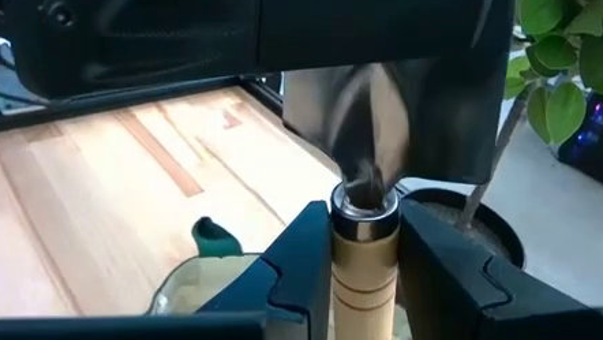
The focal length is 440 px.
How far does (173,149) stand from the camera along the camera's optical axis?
572 mm

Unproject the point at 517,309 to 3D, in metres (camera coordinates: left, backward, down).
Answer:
(-0.029, -0.059, 0.019)

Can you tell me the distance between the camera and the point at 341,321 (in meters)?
0.11

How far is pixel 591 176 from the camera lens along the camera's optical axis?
2511 millimetres

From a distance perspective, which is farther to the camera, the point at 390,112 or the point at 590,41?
the point at 590,41

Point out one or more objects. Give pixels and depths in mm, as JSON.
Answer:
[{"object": "metal collar", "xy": [359, 215], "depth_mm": 90}]

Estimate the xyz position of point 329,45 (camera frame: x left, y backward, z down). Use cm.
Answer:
(-0.5, -7.3, -2.1)

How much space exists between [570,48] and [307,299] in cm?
20.4

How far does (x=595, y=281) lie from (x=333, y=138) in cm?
220.8

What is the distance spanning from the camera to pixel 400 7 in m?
0.07

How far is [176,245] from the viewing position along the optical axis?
450mm

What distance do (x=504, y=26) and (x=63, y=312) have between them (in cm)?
40.1

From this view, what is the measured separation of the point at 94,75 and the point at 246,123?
1.876ft

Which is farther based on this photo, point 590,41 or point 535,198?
point 535,198

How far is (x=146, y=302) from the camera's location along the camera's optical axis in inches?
15.47

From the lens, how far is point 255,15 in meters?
0.07

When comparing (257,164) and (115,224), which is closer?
(115,224)

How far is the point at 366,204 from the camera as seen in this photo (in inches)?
3.58
